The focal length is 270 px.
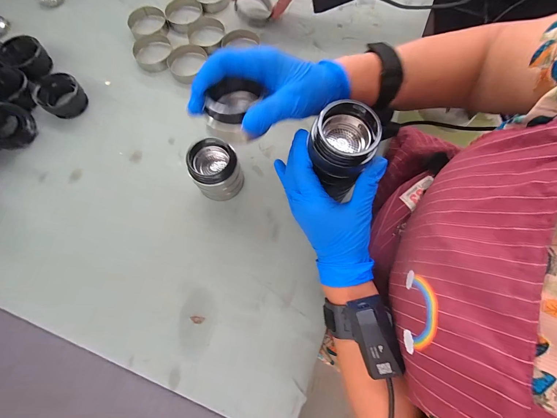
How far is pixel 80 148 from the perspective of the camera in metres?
0.41

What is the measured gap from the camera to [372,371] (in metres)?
0.24

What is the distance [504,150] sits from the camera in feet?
0.73

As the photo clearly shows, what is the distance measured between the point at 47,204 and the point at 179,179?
0.641 feet

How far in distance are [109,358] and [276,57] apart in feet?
1.27

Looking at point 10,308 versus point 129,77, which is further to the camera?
point 129,77

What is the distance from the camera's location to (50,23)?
490mm

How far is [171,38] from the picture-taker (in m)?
0.48

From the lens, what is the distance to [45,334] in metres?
0.34

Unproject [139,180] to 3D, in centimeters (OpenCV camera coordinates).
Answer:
(-20.5, -4.2, 40.0)

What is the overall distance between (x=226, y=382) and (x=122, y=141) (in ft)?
1.21

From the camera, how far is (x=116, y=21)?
493 millimetres

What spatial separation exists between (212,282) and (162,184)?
0.16m

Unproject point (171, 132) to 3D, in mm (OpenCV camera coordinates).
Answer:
(-168, -119, 425)

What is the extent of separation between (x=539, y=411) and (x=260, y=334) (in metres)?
0.26

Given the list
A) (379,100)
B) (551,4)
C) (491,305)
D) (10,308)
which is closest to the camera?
(491,305)

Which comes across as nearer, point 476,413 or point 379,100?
point 476,413

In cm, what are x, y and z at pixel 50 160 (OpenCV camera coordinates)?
(-33.9, -7.2, 40.5)

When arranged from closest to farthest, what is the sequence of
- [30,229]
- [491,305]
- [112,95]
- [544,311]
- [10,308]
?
[544,311], [491,305], [10,308], [30,229], [112,95]

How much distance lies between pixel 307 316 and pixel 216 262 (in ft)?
0.45

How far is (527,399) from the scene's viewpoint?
0.477 feet

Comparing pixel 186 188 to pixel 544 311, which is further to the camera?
pixel 186 188

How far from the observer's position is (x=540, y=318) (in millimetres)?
156
